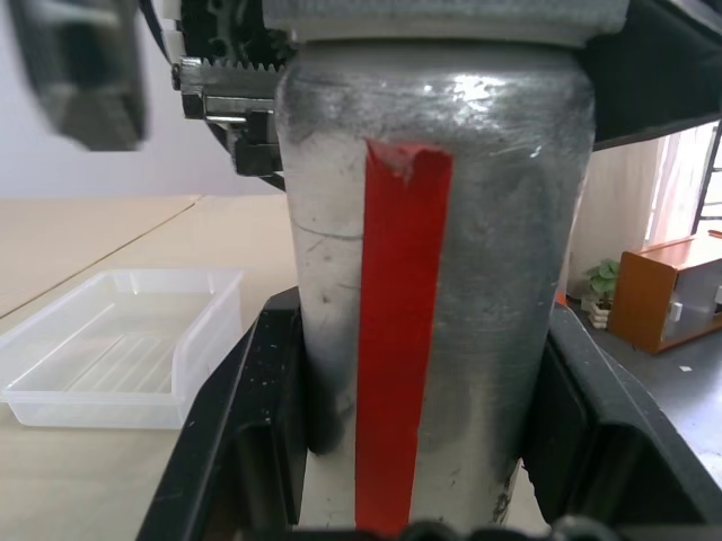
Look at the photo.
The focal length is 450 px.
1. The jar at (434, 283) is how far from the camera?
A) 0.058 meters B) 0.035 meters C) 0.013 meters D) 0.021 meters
A
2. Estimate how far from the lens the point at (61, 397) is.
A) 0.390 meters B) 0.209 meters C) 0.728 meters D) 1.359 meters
B
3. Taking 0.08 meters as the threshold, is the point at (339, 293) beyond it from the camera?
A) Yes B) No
B
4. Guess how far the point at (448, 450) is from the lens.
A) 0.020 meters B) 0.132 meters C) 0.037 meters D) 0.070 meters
D
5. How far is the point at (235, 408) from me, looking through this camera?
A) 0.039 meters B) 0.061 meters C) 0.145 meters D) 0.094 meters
B
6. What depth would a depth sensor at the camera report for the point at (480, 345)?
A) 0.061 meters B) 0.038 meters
A
